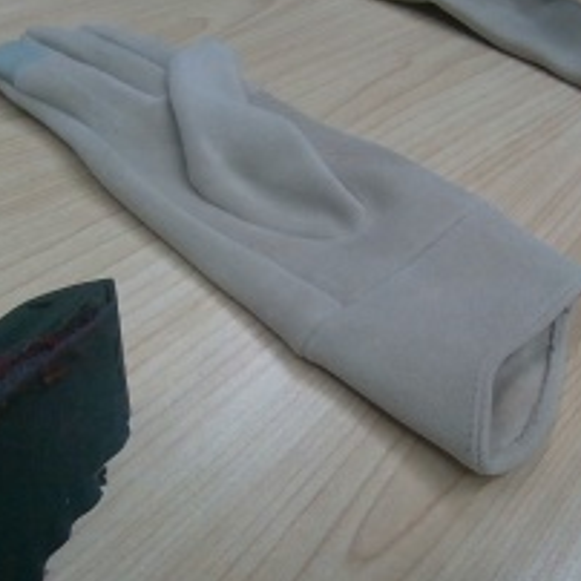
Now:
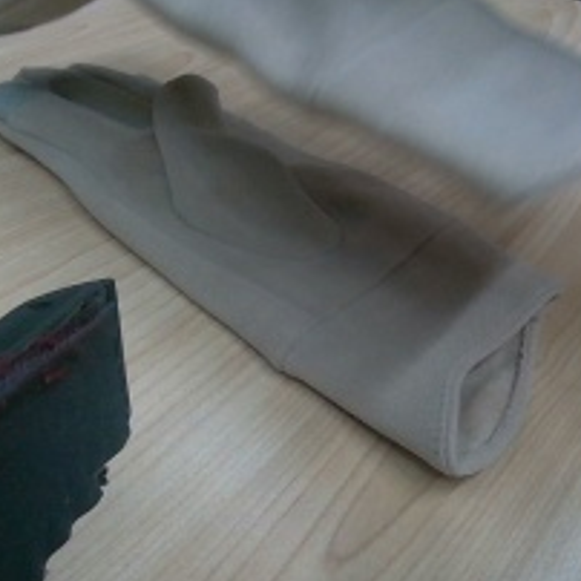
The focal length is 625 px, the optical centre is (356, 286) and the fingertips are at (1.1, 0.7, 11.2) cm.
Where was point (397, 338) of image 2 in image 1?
[425, 326]
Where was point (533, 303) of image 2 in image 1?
[566, 293]
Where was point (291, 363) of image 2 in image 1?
[313, 349]
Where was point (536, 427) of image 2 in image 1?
[567, 424]
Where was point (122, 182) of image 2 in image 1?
[134, 151]
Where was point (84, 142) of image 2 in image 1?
[95, 107]
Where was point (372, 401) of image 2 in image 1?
[399, 392]
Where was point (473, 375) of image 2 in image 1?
[504, 367]
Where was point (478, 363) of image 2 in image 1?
[510, 355]
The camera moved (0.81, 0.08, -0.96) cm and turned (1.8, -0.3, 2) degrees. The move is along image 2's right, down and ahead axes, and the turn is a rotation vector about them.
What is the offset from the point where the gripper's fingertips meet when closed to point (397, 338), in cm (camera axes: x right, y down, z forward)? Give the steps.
Same point in image 1: (425, 326)
Lens distortion: small
Corrected for the turn = (425, 326) rotated by (-1.8, 0.3, -2) degrees = (430, 343)
Disparity in x = 430 - 397 = 33 px
Pixels from centre = 430 - 356 = 74 px
Depth = (focal length · move right - pixels from centre · move ahead) / disparity = (625 · 0.81 - 74 · (-0.96)) / 33 = (506.25 - (-71.04)) / 33 = 577.29 / 33 = 17.5 cm
Right of the camera = (x - centre x) · depth / focal length = (397 - 356) · 17.5 / 625 = 1.1 cm
Down from the camera = (y - centre y) · depth / focal length = (338 - 286) · 17.5 / 625 = 1.5 cm
Offset = (right, down, depth) - fingertips = (1.1, 1.5, 17.5) - (1.1, 0.7, 11.2) = (0.0, 0.8, 6.3) cm
Between the fingers? no
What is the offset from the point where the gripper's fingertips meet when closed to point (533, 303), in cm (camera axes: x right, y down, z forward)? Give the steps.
Same point in image 1: (566, 293)
Lens distortion: small
Corrected for the turn = (566, 293) rotated by (-1.8, 0.3, -2) degrees = (570, 305)
Disparity in x = 570 - 533 = 37 px
Pixels from centre = 570 - 356 = 214 px
Depth = (focal length · move right - pixels from centre · move ahead) / disparity = (625 · 0.81 - 214 · (-0.96)) / 37 = (506.25 - (-205.44)) / 37 = 711.69 / 37 = 19.2 cm
Right of the camera = (x - centre x) · depth / focal length = (533 - 356) · 19.2 / 625 = 5.4 cm
Down from the camera = (y - centre y) · depth / focal length = (303 - 286) · 19.2 / 625 = 0.5 cm
Offset = (right, down, depth) - fingertips = (5.4, 0.5, 19.2) - (1.1, 0.7, 11.2) = (4.3, -0.2, 8.0) cm
Between the fingers? no
